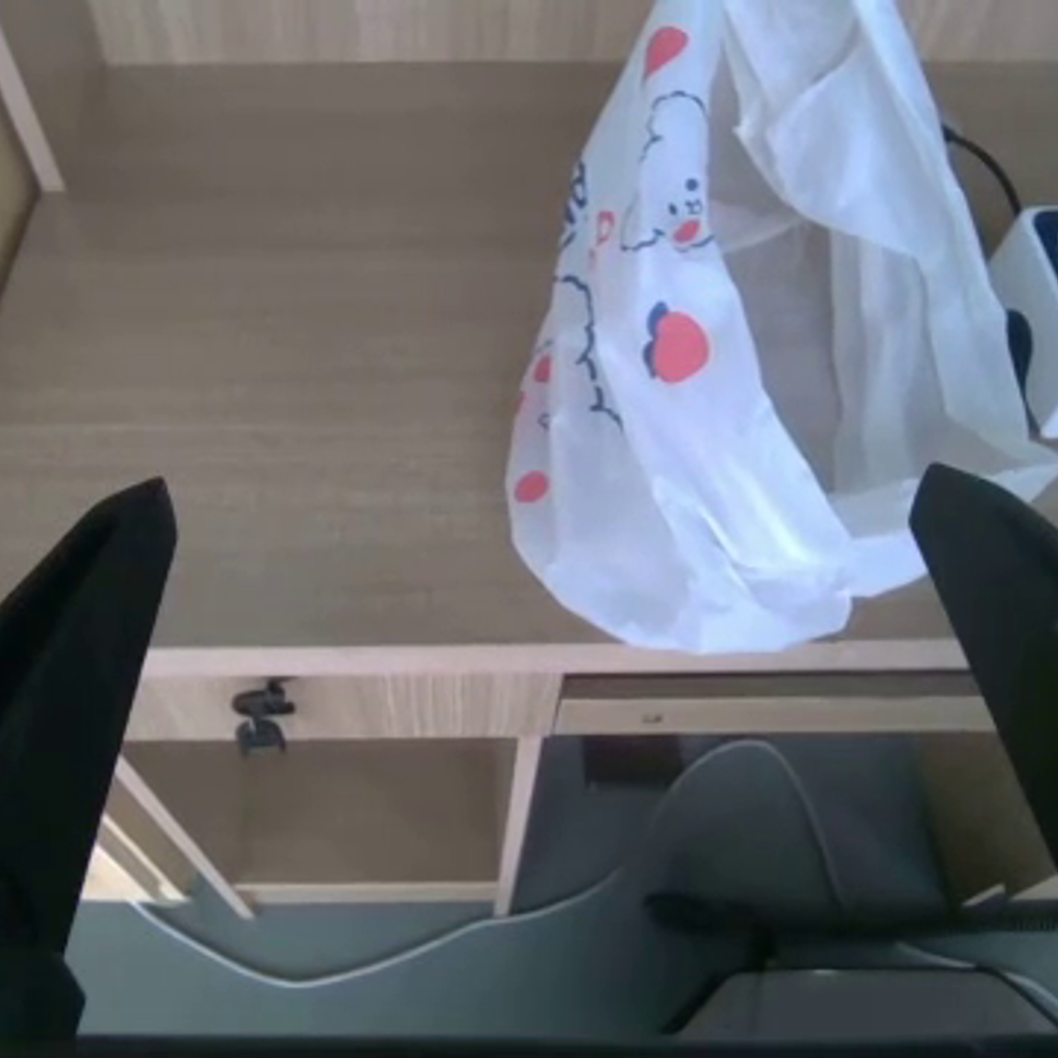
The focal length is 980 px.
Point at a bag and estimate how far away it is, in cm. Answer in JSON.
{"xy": [739, 527], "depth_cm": 37.3}
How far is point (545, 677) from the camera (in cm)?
51.4
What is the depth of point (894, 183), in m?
0.49
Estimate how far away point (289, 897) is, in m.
1.03
